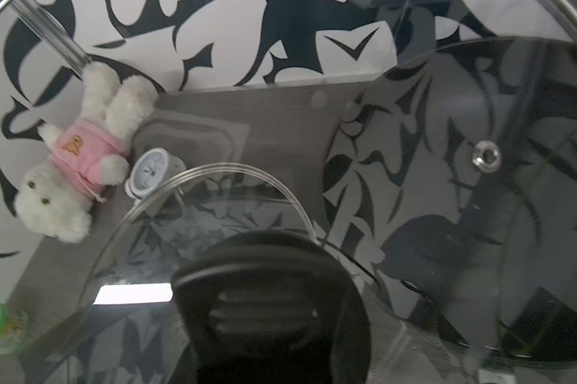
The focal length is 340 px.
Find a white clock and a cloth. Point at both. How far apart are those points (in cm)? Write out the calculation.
White clock: pixel (156, 165), depth ~ 56.7 cm
Cloth: pixel (84, 143), depth ~ 60.9 cm
Offset in the image plane ~ 14.5 cm
Depth offset = 60.9 - 56.7 = 4.2 cm
Total distance = sqrt(offset in the image plane**2 + depth offset**2) = sqrt(14.5**2 + 4.2**2) = 15.1 cm
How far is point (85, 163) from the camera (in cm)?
60.0
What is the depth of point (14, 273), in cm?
67.5
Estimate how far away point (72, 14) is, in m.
0.664
